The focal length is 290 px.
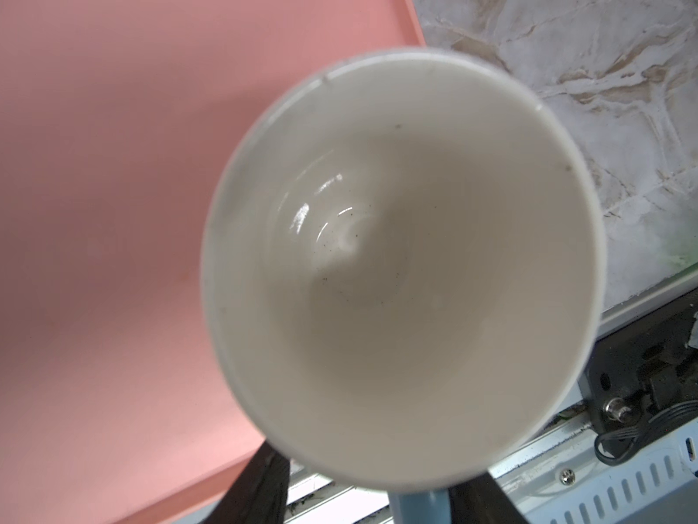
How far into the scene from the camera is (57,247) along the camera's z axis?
152 mm

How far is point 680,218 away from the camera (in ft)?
0.578

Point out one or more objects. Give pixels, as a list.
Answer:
- blue mug (402, 273)

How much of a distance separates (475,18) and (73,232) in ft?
0.759

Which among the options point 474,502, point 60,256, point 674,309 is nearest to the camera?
point 474,502

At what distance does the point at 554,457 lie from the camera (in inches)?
6.90

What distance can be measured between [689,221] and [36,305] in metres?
0.373

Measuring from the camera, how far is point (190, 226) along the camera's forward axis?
0.155m

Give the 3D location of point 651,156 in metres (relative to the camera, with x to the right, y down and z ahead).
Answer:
(0.183, -0.059, 0.173)

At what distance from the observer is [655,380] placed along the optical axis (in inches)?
6.50

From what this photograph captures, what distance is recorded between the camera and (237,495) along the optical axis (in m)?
0.065

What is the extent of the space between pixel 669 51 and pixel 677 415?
205mm

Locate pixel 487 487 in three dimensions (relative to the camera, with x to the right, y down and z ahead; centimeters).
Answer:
(3.1, 4.7, 6.2)

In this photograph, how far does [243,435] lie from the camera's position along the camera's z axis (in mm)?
163

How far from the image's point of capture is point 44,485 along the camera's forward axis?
157 millimetres

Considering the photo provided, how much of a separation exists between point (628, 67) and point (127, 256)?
293 mm

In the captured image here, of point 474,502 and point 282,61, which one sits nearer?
point 474,502
